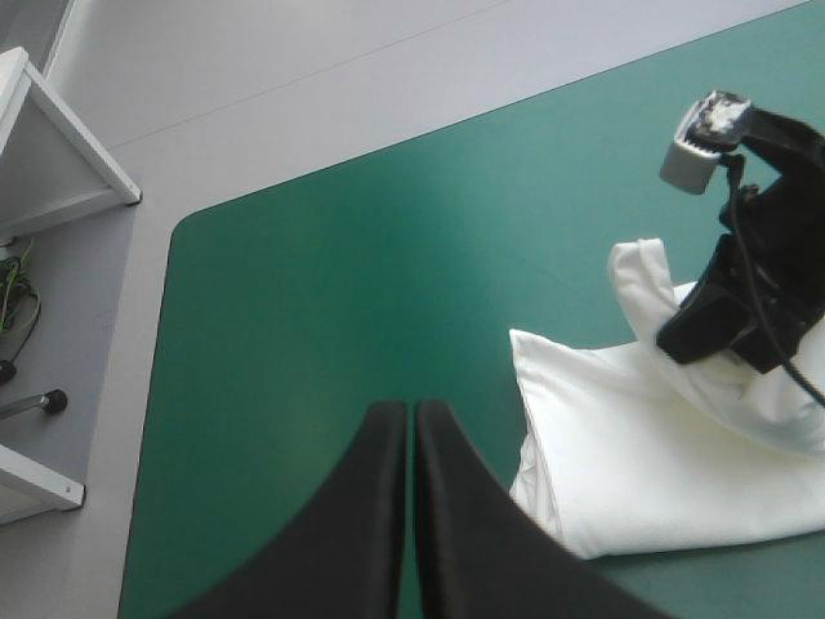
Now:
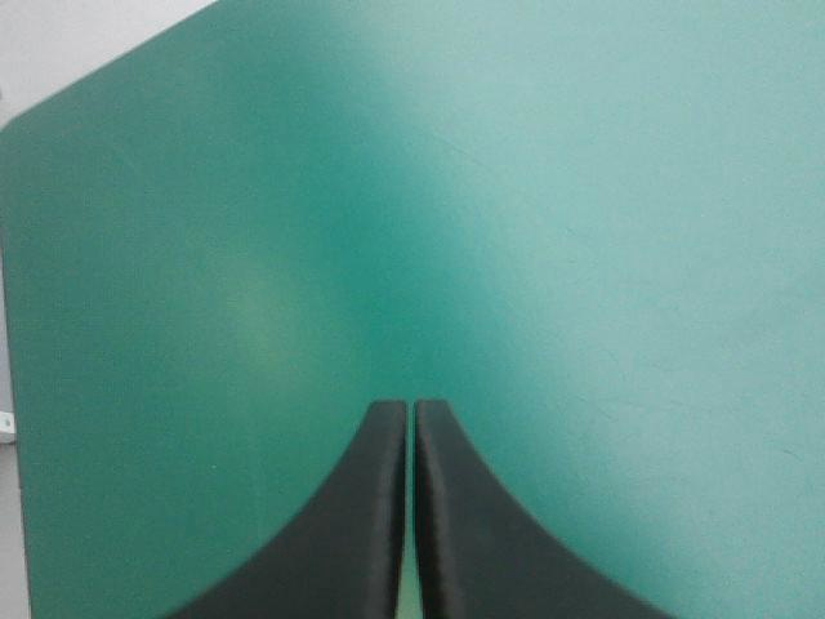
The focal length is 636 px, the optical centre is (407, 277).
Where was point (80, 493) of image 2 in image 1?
[183, 530]
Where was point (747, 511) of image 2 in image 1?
out of view
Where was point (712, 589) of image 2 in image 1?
out of view
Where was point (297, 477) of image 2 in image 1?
hidden
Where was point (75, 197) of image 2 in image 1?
[226, 279]
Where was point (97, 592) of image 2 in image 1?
out of view
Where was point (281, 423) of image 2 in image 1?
hidden
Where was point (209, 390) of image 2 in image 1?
[314, 455]
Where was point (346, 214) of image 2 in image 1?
[456, 323]
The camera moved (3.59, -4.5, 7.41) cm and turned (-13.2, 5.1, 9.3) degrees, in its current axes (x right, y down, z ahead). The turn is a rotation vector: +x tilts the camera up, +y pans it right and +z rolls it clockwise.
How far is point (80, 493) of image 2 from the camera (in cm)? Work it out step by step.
Same point in image 1: (183, 530)
Lens distortion: small
Without the rotation = (183, 530) rotated by (13.2, -5.1, -9.3) degrees = (166, 413)
Parallax in x = 166 − 80 = 86 px
Pixels from centre = 166 − 407 = -241 px
Depth = (focal length × move right − pixels from centre × move ahead) / parallax = (636 × 3.59 − (-241) × 7.41) / 86 = (2283.24 − (-1785.81)) / 86 = 4069.05 / 86 = 47.3 cm
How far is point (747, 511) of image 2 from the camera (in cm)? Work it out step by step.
Same point in image 1: out of view, so can't triangulate
Estimated depth ≈ 34.6 cm
